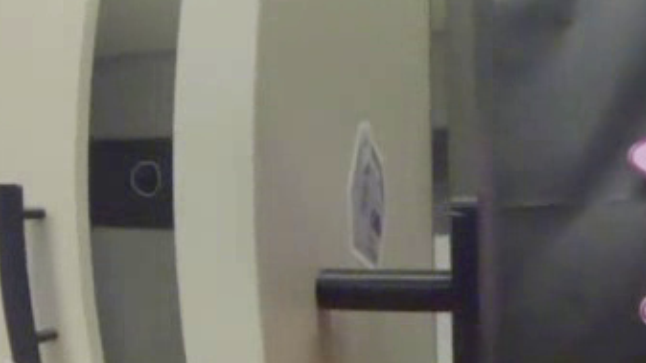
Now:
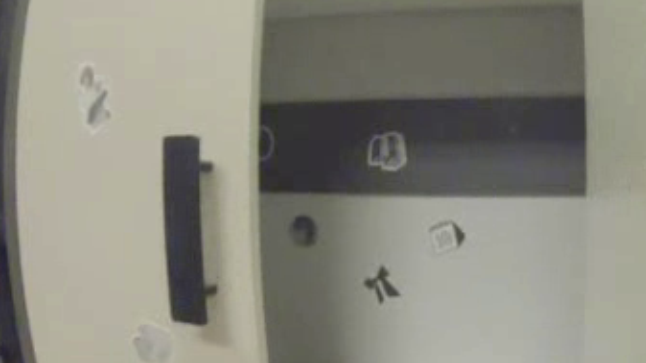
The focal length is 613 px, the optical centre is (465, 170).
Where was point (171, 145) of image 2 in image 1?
[0, 193]
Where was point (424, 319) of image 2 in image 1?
hidden
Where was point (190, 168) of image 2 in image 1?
[16, 216]
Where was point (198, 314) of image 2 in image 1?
[34, 360]
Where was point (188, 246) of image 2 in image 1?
[20, 294]
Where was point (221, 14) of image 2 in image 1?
[52, 56]
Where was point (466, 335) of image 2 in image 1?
out of view
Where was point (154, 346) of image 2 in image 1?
out of view
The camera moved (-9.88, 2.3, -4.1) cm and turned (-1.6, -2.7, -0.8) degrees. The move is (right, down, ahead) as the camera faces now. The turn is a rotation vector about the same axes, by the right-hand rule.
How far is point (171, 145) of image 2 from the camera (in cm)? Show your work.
Match in image 1: (0, 193)
Lens distortion: too large to triangulate
Estimated depth ≈ 37.8 cm
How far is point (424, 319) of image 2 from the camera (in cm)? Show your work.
Match in image 1: hidden, so can't triangulate
Estimated depth ≈ 67.2 cm
